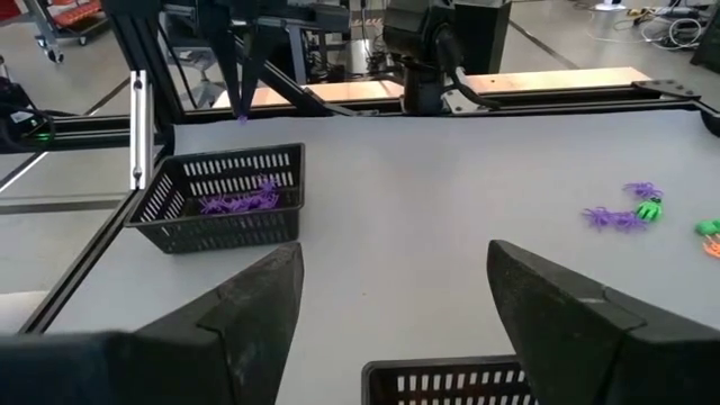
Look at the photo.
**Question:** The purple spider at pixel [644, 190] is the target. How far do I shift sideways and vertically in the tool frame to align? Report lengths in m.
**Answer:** right by 0.287, down by 0.070

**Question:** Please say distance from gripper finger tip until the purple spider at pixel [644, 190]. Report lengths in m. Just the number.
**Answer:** 0.398

